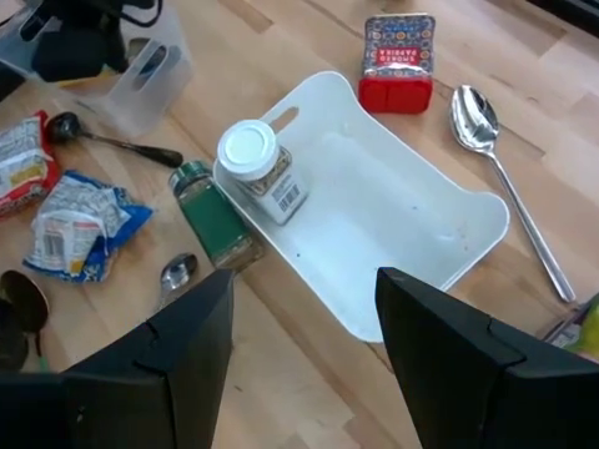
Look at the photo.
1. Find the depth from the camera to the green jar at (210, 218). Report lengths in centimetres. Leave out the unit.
36.0
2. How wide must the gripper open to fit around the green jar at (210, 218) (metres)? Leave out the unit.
0.040
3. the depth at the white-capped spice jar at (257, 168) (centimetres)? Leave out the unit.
28.9
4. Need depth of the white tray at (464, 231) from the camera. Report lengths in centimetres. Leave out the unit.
33.5
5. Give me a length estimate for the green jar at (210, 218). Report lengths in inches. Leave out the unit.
4.5
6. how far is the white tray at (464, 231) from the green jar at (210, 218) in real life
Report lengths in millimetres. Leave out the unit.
216
